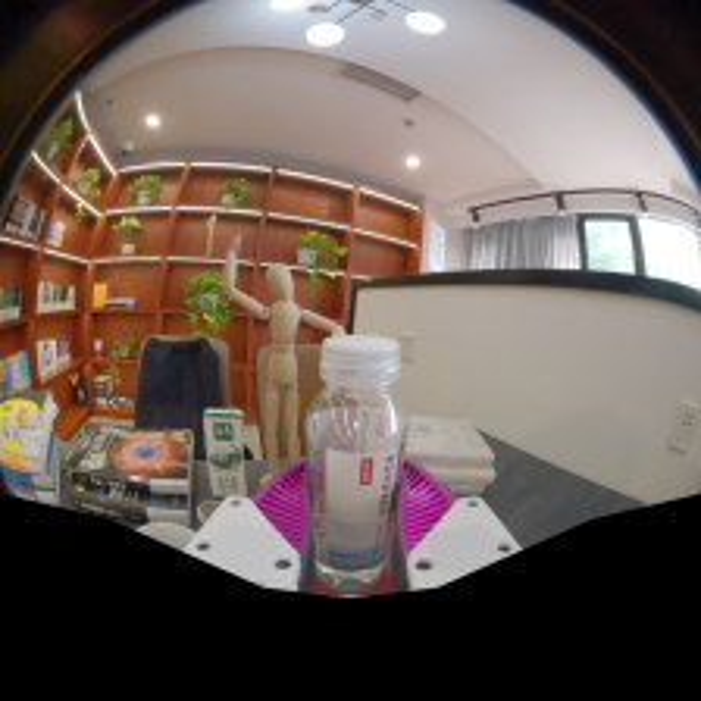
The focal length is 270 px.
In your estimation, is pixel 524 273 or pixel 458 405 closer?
pixel 524 273

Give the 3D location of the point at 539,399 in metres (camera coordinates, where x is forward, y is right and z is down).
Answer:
(0.512, 0.432, 0.115)

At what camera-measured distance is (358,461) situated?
9.6cm

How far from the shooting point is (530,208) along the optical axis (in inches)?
75.91

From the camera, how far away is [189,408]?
0.790 m

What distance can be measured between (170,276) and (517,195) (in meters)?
3.252

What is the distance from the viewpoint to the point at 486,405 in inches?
25.84

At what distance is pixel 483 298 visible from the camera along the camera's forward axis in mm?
675

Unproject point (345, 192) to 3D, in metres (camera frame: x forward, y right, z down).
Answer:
(2.321, -0.062, -1.502)

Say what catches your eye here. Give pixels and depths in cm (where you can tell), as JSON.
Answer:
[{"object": "water bottle", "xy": [355, 464]}, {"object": "bookshelf", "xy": [220, 267]}, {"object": "wooden mannequin", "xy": [283, 352], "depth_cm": 33.3}]

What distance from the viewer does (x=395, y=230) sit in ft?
8.742

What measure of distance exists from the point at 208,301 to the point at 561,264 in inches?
118.48

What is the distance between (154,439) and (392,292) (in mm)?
955

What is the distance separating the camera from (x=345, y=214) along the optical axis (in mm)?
2405

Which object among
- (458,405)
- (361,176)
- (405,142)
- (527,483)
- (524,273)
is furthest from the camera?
(361,176)

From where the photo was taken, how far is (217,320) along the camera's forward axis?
6.160 ft

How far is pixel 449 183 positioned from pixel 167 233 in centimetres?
259.2

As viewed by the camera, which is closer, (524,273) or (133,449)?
(133,449)
